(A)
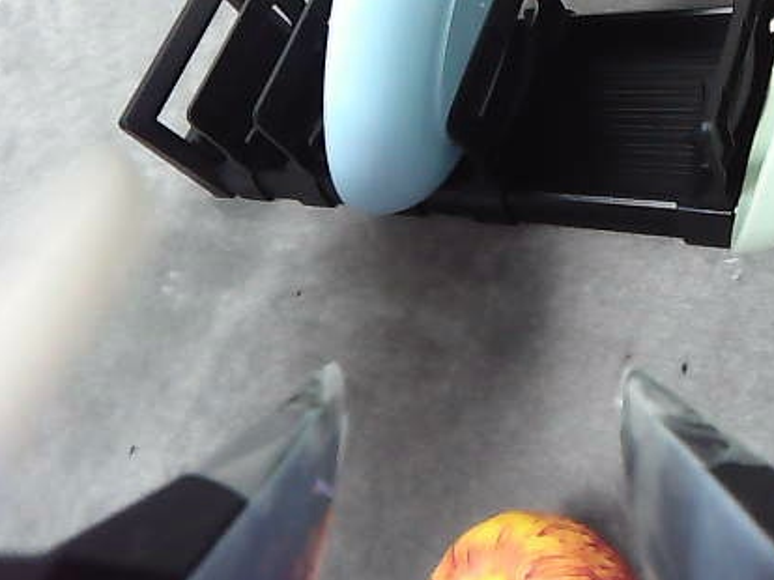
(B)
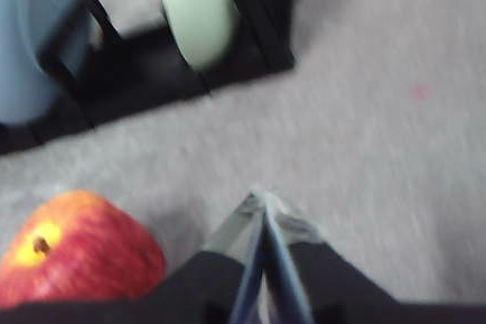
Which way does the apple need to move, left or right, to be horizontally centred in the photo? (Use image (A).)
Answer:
left
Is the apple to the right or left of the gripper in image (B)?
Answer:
left
